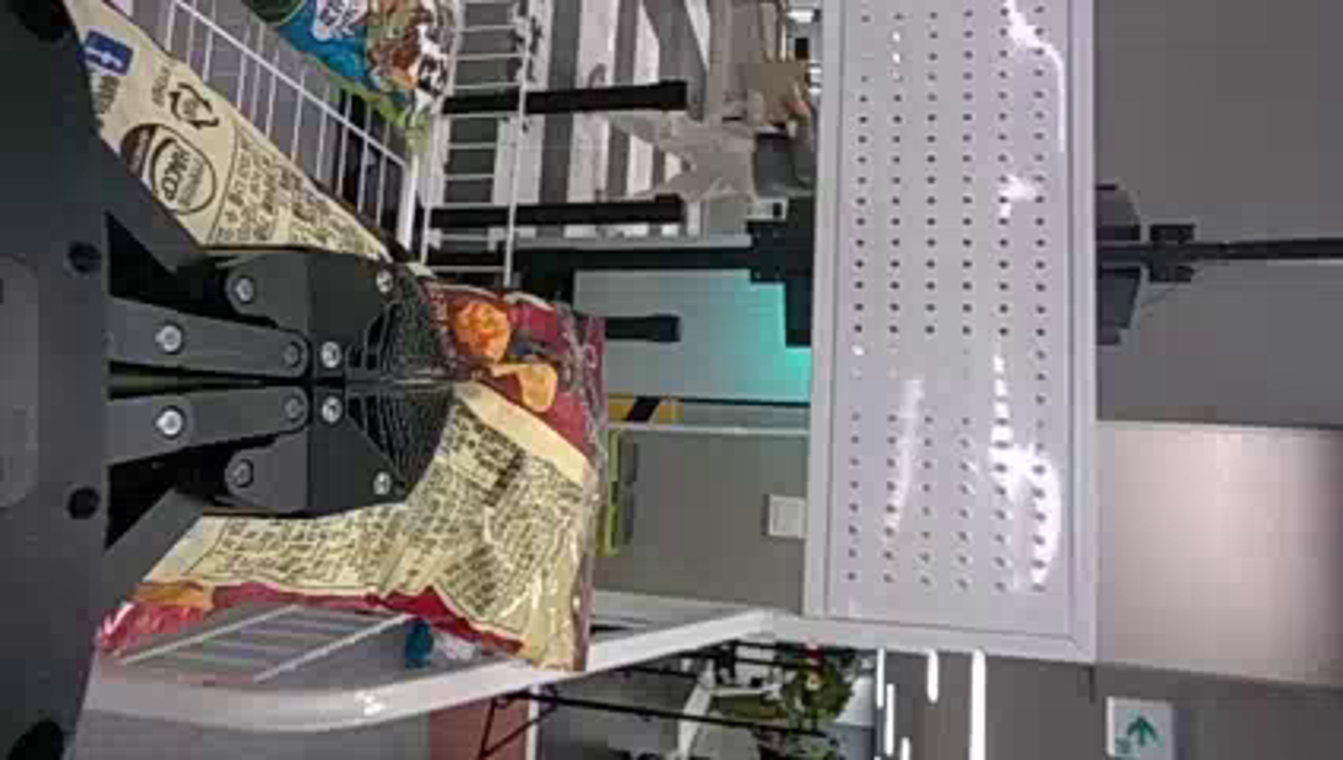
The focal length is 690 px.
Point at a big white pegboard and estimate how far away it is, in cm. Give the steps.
Position in the image: (951, 318)
Edges: (815, 329), (1094, 329)
Size in the image = 1094 - 815 = 279 px
Real size ≈ 19.7 cm
Depth = focal length * real size / size in the image = 690 * 19.7 / 279 = 48.7 cm
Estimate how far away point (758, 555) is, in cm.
209.1
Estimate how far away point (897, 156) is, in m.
0.54
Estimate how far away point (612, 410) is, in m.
2.30
